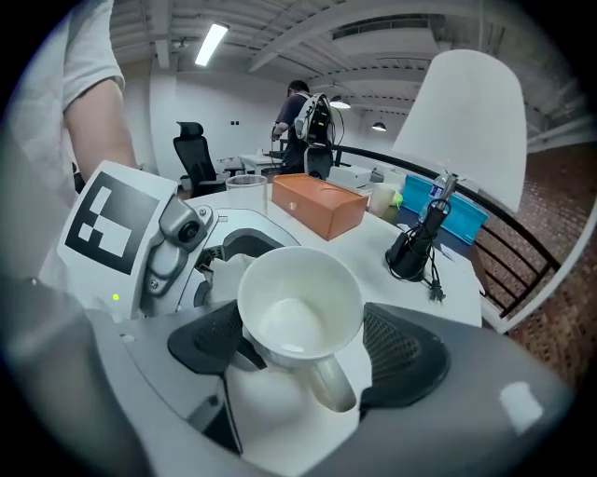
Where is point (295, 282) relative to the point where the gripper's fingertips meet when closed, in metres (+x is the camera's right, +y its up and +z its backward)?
(0.002, 0.013, -0.004)

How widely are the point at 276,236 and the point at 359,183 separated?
68.6cm

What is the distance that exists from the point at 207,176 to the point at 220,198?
114.4cm

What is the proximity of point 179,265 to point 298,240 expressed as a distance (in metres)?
0.230

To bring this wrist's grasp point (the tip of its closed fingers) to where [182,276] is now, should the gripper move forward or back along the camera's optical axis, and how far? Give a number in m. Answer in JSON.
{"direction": "back", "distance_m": 0.021}

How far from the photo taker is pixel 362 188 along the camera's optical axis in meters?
0.691

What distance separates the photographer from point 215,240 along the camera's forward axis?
112 mm

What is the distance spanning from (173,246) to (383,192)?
1.696 feet

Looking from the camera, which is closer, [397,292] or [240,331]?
[240,331]

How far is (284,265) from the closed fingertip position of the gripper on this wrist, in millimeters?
28

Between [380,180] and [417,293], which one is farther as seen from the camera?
[380,180]

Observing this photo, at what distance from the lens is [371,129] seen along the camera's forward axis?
4.449 metres

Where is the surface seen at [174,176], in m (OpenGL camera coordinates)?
(-2.894, 1.313, -2.473)

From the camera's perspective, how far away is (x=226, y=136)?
2.838 meters

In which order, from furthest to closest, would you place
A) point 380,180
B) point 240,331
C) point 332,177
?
point 380,180
point 332,177
point 240,331

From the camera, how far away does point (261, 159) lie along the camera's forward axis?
127.9 centimetres

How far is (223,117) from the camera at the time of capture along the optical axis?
8.395 feet

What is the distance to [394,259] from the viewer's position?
0.237m

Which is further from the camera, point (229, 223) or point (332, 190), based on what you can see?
point (332, 190)

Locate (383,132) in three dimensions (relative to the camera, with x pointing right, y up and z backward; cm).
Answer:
(306.6, 373.3, -411.3)

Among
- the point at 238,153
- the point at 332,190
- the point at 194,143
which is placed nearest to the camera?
the point at 332,190

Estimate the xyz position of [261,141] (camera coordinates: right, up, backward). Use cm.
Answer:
(-110.4, 261.0, -349.1)

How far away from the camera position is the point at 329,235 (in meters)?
0.296

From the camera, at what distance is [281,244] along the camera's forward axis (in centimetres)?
13.9

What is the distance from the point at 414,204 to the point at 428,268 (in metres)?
0.450

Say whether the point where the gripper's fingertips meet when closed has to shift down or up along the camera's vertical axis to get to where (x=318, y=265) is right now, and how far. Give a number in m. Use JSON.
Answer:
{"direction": "up", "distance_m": 0.027}

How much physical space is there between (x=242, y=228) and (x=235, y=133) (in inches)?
162.10
